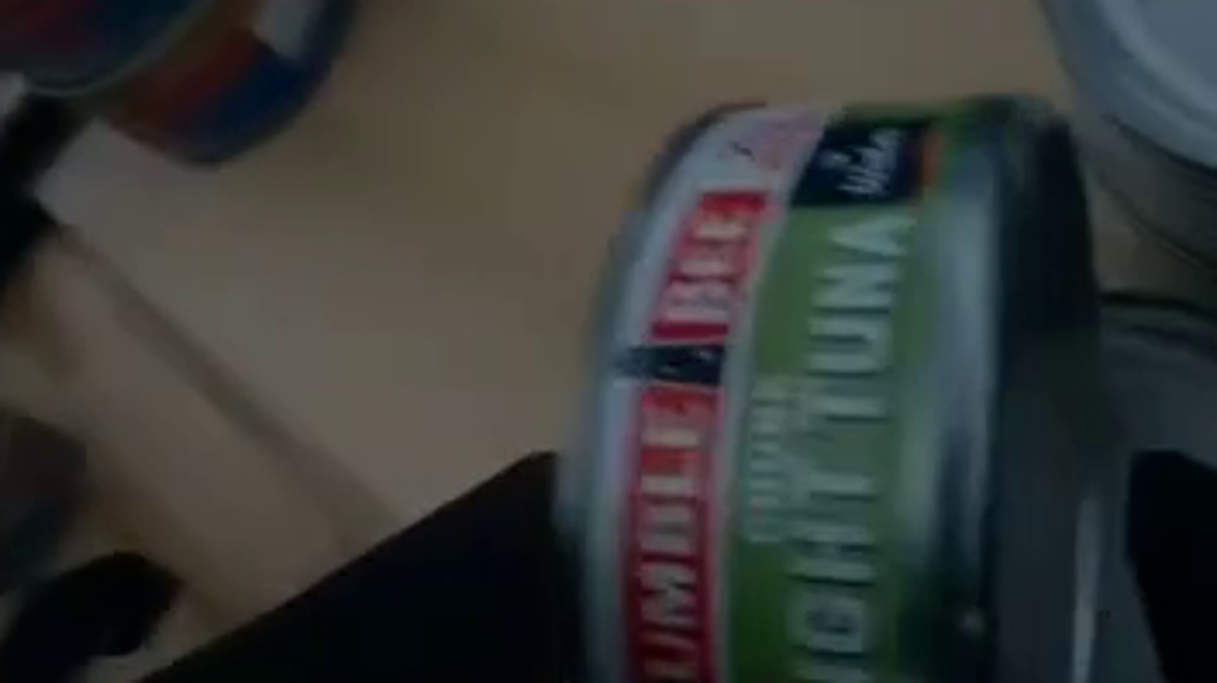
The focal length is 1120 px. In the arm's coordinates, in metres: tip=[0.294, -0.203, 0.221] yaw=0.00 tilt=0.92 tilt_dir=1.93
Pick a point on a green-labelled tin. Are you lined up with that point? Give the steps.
Green-labelled tin: pixel (822, 501)
Going straight down, the gripper lands at: (866, 489)
Error right in the picture ≈ 0.005 m, ignoring height (the point only appears left of the landing spot because of the viewpoint)
Error up in the picture ≈ -0.009 m
Picture right, in the arm's axes = (cos(yaw), sin(yaw)) = (cos(0.00), sin(0.00)) = (1.000, 0.000)
Picture up, in the arm's axes = (-sin(yaw), cos(yaw)) = (0.000, 1.000)
Move = error right × picture right + error up × picture up = 0.005 × (1.000, 0.000) + (-0.009) × (0.000, 1.000) = (0.005, -0.009) m
New position = tip + move = (0.294, -0.203) + (0.005, -0.009) = (0.299, -0.212) m
Length of the move = √(0.005² + (-0.009)²) = 0.010 m
Lined up (within 0.02 m)? 0.010 < 0.02, so yes
